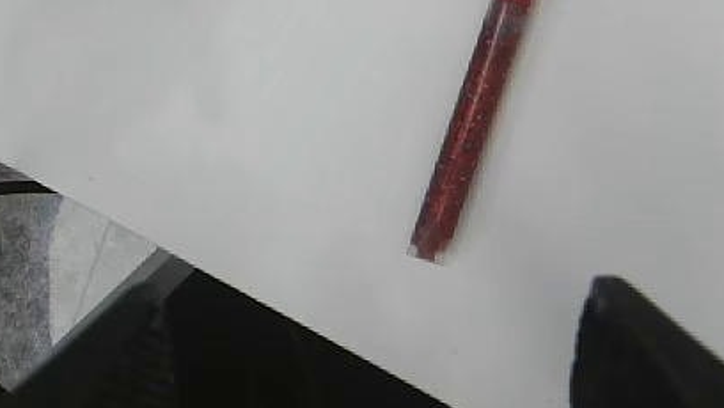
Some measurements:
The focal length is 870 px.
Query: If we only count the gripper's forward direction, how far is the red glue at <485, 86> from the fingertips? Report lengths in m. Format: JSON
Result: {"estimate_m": 0.185}
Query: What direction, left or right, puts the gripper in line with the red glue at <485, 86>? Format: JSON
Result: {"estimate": "right"}
